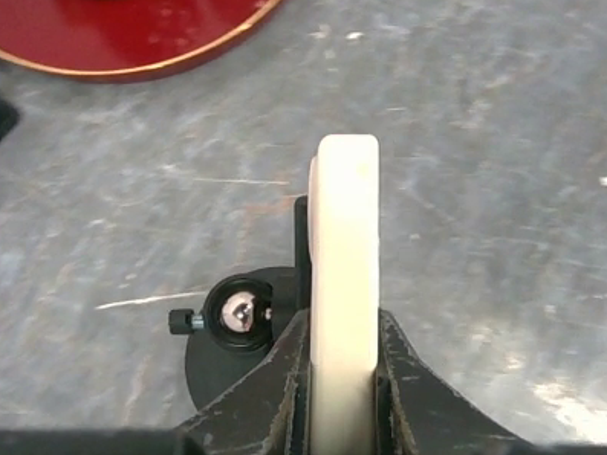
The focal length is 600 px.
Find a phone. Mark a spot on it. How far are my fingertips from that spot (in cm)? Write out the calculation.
Where the fingertips would meet: at (346, 320), depth ≈ 14.9 cm
Phone: at (347, 258), depth ≈ 11.6 cm
Ahead = object depth − fingertip depth = 11.6 − 14.9 = -3.3 cm
Right of the fingertips ≈ 0.1 cm
Down from the fingertips ≈ -1.6 cm
Total distance = √(ahead² + right² + down²) = √((-3.3)² + 0.1² + (-1.6)²) = 3.7 cm
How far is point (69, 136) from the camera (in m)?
0.409
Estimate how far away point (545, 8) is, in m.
0.437
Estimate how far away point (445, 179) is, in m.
0.401
